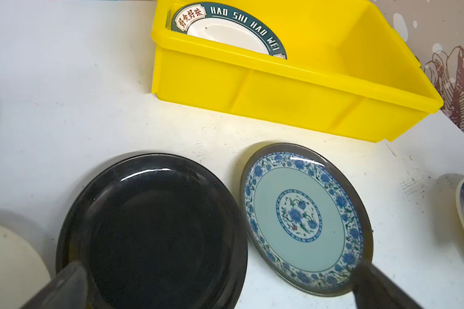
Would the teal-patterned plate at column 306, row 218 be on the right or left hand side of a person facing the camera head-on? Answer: Left
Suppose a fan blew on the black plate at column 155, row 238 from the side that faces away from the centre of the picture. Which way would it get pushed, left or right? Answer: Right
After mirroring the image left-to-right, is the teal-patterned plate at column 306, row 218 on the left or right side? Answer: Left
